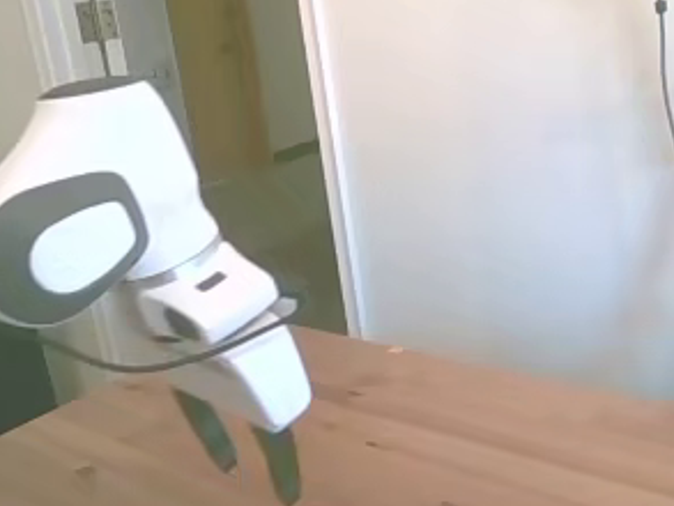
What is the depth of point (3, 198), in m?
0.538
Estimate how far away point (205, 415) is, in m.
0.746
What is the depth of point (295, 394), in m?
0.628
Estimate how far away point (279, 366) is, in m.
0.619
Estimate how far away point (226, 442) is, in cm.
76.3
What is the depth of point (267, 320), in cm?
62.3
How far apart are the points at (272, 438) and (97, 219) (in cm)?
22.0
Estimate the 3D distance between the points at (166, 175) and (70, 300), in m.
0.107
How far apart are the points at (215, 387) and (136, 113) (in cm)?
21.3
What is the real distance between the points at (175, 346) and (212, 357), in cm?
5.5
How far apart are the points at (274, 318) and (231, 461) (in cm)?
20.5
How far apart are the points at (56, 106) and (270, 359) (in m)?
0.217
